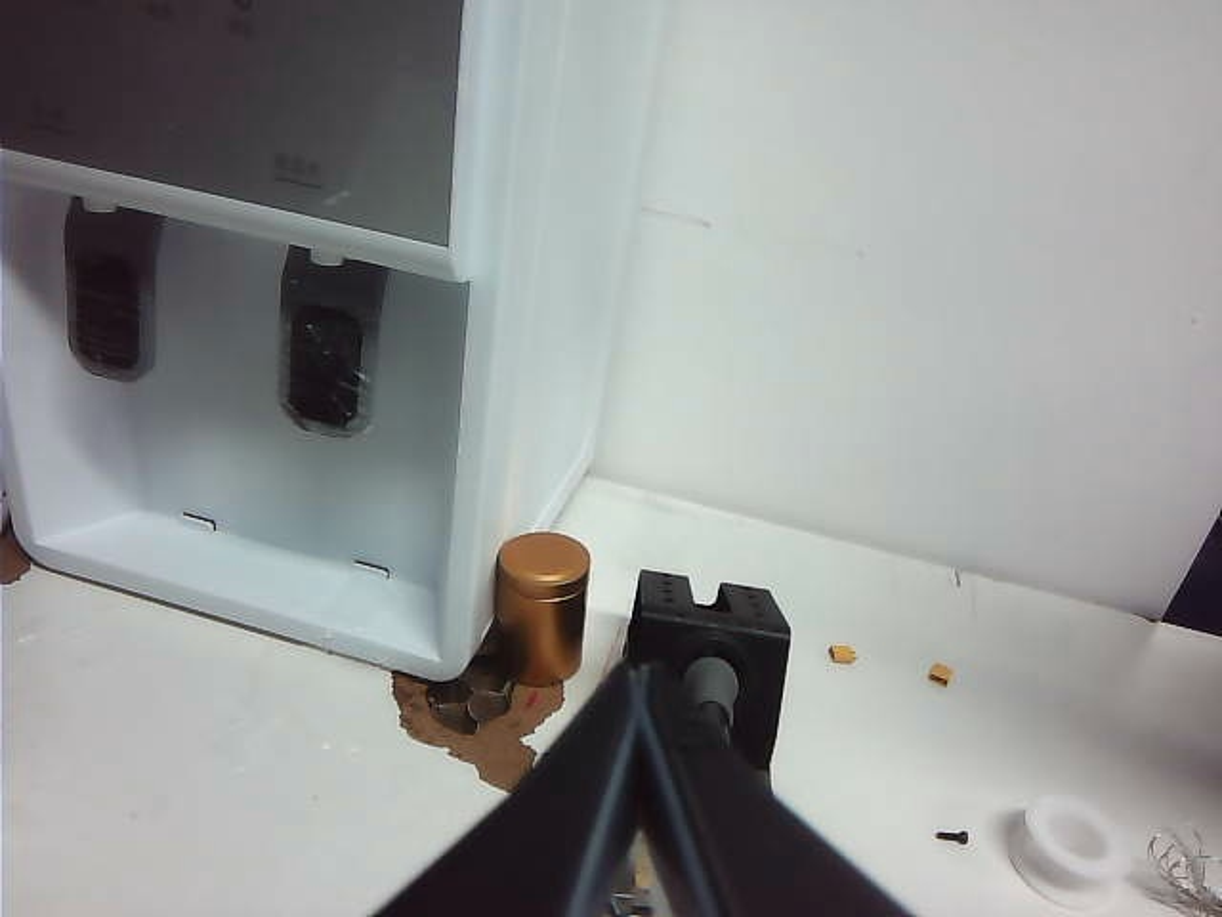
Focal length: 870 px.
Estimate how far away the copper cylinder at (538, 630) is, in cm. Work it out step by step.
Real size: about 7.6 cm
Opposite edges: (536, 685), (544, 534)
Apparent size = sqrt((544 - 536)^2 + (685 - 534)^2) = 151 px
Distance = focal length * real size / apparent size = 870 * 7.6 / 151 = 43.8 cm
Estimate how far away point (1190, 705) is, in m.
0.511
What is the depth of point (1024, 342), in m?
0.543
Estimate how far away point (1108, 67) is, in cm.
47.3
